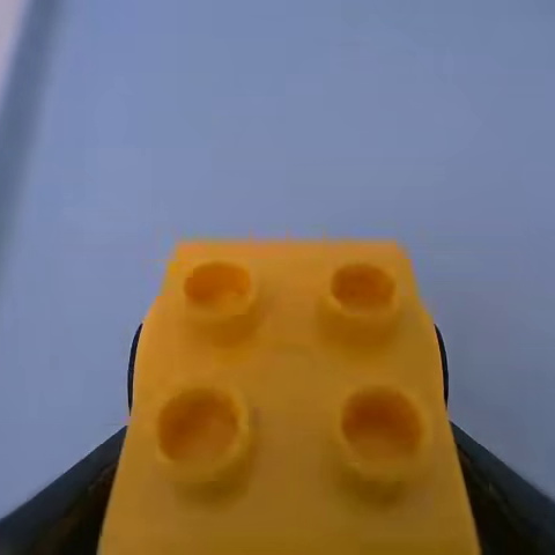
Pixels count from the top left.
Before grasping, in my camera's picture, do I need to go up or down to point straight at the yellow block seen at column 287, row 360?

up

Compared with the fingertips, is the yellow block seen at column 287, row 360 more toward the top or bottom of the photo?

top

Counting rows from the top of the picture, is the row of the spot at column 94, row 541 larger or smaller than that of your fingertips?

larger

